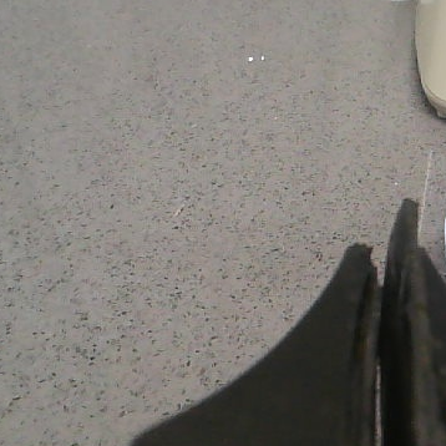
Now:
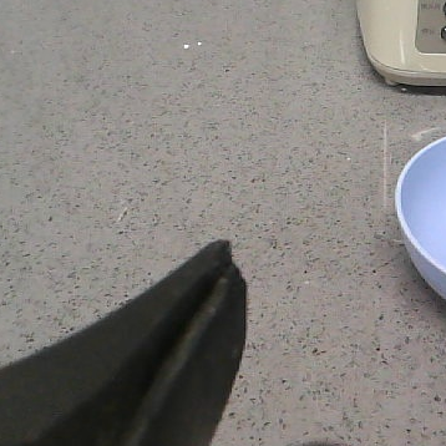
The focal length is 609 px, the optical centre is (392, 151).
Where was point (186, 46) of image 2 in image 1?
[250, 59]
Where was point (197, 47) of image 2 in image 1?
[260, 61]
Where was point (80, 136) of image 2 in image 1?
[145, 132]
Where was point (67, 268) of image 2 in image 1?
[124, 255]
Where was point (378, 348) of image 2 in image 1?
hidden
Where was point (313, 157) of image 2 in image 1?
[362, 178]
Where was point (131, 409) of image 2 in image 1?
on the gripper
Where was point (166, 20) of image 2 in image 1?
[233, 32]
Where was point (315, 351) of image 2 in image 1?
hidden
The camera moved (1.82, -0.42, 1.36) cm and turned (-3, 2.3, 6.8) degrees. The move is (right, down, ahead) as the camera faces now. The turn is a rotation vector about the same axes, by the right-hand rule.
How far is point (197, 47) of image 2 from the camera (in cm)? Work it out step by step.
In image 1: (260, 61)
Lens distortion: small
Corrected for the turn = (260, 61) rotated by (3, -2.3, -6.8) degrees = (221, 45)
Shift in x = 221 − 197 = 24 px
Pixels from centre = 221 − 392 = -171 px
Depth = (focal length × move right − pixels from centre × move ahead) / shift = (609 × 1.82 − (-171) × 1.36) / 24 = (1108.38 − (-232.56)) / 24 = 1340.94 / 24 = 55.9 cm
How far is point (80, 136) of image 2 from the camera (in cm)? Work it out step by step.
In image 1: (145, 132)
Lens distortion: small
Corrected for the turn = (145, 132) rotated by (3, -2.3, -6.8) degrees = (113, 131)
Shift in x = 113 − 80 = 33 px
Pixels from centre = 113 − 392 = -279 px
Depth = (focal length × move right − pixels from centre × move ahead) / shift = (609 × 1.82 − (-279) × 1.36) / 33 = (1108.38 − (-379.44)) / 33 = 1487.82 / 33 = 45.1 cm
